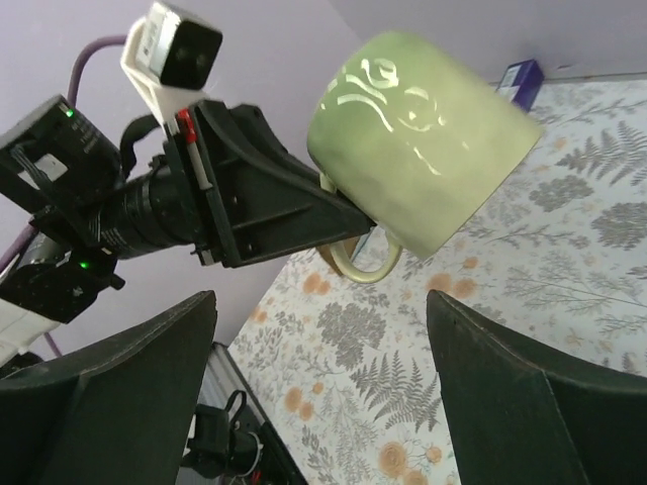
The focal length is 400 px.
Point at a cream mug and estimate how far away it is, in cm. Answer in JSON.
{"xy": [411, 135], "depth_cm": 16.8}
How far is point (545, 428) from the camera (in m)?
0.07
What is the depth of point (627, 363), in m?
0.38
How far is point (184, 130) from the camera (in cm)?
23.0
